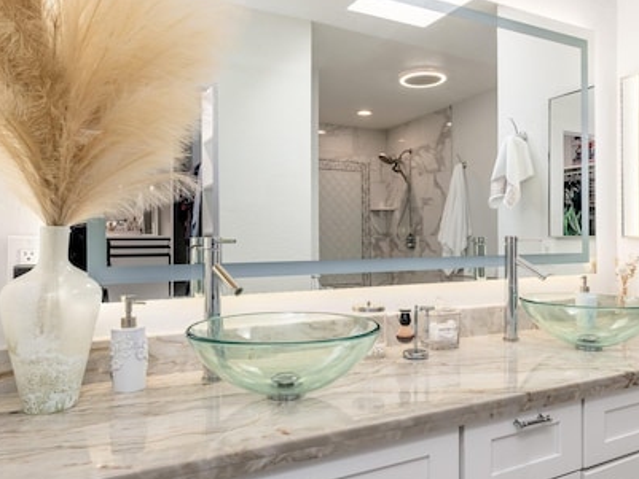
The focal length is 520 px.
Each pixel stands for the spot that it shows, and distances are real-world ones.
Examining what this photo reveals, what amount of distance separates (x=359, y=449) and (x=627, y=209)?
1.61 metres

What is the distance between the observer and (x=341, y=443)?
88 cm

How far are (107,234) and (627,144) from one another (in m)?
1.86

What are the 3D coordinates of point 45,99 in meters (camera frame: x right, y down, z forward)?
(-0.46, -0.24, 0.94)

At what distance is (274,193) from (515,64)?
1.01 m

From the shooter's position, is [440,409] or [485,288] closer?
[440,409]

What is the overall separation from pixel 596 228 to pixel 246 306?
1392 millimetres

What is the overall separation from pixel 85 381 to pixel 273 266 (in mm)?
512

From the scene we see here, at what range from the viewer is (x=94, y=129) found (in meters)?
0.99

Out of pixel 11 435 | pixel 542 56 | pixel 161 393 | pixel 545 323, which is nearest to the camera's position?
pixel 11 435

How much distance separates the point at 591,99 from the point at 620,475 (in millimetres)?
1398

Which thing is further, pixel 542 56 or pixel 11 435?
pixel 542 56

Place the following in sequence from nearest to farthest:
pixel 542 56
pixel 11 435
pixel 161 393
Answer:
pixel 11 435, pixel 161 393, pixel 542 56

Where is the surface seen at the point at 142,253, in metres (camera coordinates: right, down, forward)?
(-0.42, 0.04, 1.31)

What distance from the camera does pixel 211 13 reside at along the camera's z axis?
42.3 inches

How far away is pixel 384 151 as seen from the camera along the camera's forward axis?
5.13 feet

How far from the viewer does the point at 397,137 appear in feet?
5.21

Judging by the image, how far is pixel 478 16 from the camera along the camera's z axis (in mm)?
1713

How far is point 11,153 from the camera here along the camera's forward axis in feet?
3.25

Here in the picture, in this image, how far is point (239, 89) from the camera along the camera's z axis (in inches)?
55.1

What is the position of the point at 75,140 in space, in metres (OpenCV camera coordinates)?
(-0.42, -0.17, 0.97)

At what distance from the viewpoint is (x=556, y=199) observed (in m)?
1.89
